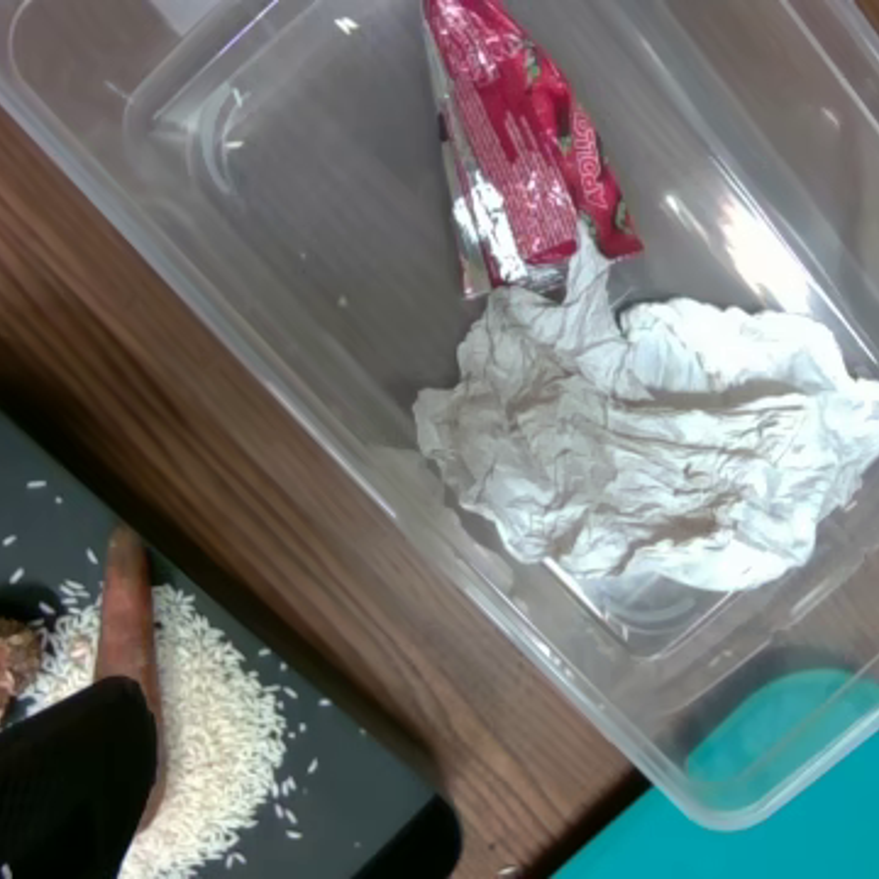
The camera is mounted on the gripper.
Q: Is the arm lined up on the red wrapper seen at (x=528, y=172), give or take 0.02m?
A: No
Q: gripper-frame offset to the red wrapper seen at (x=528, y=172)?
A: Left 0.003m, up 0.036m and forward 0.214m
